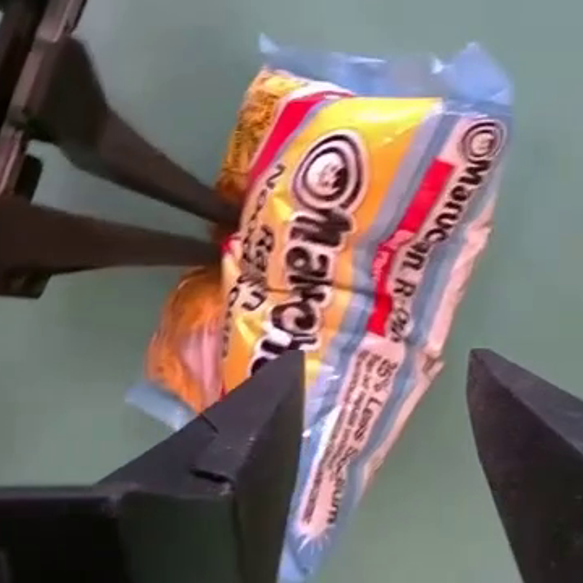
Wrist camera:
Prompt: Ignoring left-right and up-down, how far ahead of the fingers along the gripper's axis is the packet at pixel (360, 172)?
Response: 5.7 cm

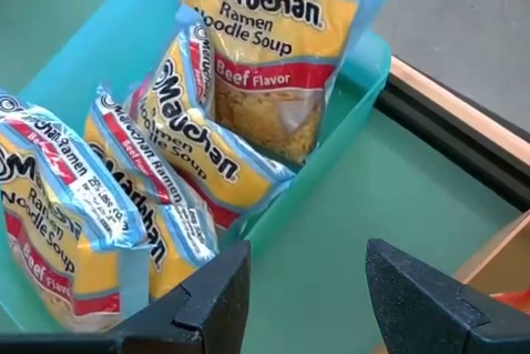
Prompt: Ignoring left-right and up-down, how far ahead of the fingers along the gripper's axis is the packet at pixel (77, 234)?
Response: 5.9 cm

